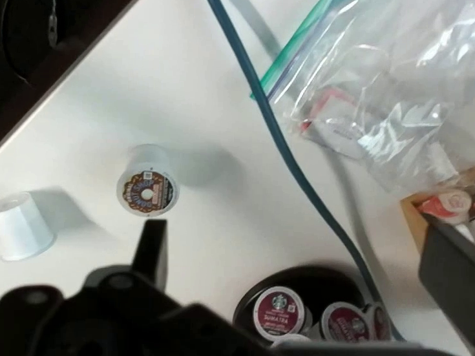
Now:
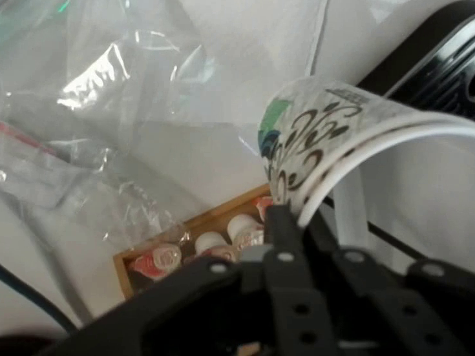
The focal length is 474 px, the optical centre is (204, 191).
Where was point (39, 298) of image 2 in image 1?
[342, 234]
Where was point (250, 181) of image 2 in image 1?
out of view
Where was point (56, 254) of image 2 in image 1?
[354, 198]
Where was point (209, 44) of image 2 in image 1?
out of view
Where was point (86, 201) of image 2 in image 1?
[388, 152]
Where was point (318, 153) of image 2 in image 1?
out of view
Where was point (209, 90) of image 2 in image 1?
out of view
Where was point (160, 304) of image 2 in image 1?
on the gripper
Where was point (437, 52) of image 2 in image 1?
out of view
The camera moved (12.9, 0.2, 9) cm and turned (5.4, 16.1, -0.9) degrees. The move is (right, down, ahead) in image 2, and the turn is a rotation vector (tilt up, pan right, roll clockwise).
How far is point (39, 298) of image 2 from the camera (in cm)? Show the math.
Same point in image 1: (342, 234)
Lens distortion: small
Corrected for the turn = (342, 234) rotated by (-5.4, -16.1, 0.9) degrees = (205, 278)
Disparity in x = 205 − 39 = 166 px
Pixels from centre = 205 − 204 = 1 px
Depth = (focal length × move right − pixels from centre × move ahead) / disparity = (474 × 12.9 − 1 × 9) / 166 = (6114.6 − 9) / 166 = 6105.6 / 166 = 36.8 cm
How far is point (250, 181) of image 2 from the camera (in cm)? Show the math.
Same point in image 1: out of view, so can't triangulate
Estimated depth ≈ 40.2 cm
